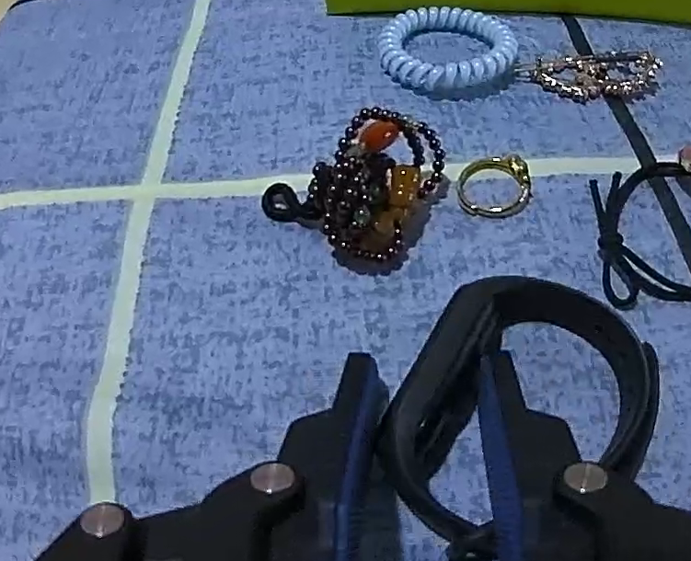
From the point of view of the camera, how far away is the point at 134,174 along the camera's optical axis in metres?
0.18

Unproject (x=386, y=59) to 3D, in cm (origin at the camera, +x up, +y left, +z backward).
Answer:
(7.8, -1.3, -19.0)

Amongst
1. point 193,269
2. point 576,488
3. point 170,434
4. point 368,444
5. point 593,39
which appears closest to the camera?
point 576,488

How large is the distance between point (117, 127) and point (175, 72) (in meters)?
0.03

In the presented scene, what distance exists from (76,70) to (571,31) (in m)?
0.21

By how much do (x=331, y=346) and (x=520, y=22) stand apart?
159 mm

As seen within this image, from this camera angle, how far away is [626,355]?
12.3 centimetres

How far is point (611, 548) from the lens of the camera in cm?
6.1

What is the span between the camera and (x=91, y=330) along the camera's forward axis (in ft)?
0.47

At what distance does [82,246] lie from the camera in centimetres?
16.0

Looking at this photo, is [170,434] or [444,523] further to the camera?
[170,434]

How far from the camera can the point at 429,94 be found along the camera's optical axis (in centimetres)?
18.6

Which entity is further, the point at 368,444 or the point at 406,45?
the point at 406,45

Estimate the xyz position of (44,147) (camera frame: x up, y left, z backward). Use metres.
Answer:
(0.046, 0.115, -0.188)

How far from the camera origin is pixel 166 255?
15.6 cm

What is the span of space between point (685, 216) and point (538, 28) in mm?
106

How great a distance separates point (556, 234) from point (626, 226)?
0.02 meters

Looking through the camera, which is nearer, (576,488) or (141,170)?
(576,488)

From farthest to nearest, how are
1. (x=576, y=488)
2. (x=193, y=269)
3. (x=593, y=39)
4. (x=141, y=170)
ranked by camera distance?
1. (x=593, y=39)
2. (x=141, y=170)
3. (x=193, y=269)
4. (x=576, y=488)

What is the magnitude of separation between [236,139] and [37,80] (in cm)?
11.4

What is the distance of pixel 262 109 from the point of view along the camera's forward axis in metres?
0.19

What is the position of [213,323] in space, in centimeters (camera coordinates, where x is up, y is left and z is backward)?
(-1.1, 3.4, -14.3)

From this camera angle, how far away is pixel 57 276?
0.508ft
